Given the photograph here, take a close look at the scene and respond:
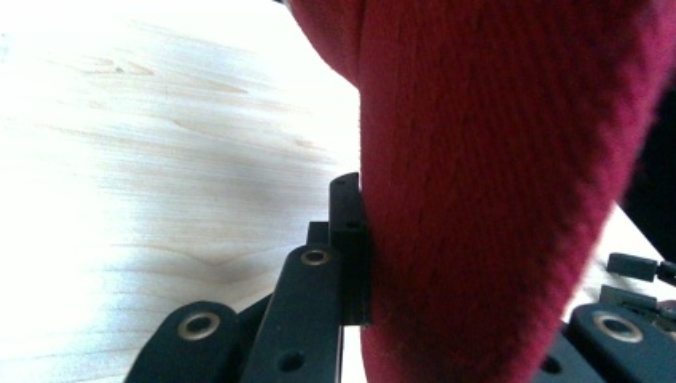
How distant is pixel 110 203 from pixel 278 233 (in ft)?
0.307

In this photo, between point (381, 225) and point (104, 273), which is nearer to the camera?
point (381, 225)

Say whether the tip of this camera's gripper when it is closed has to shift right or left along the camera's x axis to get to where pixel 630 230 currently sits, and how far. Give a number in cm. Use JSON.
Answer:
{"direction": "right", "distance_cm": 41.5}

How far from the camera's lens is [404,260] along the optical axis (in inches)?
2.78

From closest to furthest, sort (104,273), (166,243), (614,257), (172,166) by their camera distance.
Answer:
(104,273) < (166,243) < (172,166) < (614,257)

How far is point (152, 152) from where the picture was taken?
8.45 inches

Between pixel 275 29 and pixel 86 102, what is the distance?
0.226 metres

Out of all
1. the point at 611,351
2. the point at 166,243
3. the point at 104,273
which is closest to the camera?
the point at 611,351

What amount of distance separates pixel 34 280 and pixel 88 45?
0.584ft

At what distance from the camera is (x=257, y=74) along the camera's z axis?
1.038 ft

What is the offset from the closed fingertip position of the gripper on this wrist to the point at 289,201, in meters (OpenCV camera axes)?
(-0.043, 0.000, 0.127)

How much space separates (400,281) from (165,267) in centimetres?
14.7

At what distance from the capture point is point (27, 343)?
0.136 m

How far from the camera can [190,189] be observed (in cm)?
21.1

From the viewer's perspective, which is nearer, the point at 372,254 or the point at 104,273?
the point at 372,254

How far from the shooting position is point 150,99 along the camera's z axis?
24.0 cm

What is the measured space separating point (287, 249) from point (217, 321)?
157mm

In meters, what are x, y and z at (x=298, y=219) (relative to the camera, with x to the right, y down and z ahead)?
(-0.027, 0.019, 0.235)

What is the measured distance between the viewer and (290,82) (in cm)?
33.3

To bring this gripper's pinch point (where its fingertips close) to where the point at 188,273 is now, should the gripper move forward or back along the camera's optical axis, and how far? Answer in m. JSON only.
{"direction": "forward", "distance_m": 0.067}

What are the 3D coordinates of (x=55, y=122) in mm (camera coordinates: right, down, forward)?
(-164, -40, 198)

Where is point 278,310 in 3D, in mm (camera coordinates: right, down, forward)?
(-11, 21, 61)

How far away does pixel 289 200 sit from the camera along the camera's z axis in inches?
9.52

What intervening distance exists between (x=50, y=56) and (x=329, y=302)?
269mm

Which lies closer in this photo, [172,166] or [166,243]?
[166,243]

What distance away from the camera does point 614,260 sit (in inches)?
14.92

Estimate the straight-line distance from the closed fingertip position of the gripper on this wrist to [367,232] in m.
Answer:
0.024
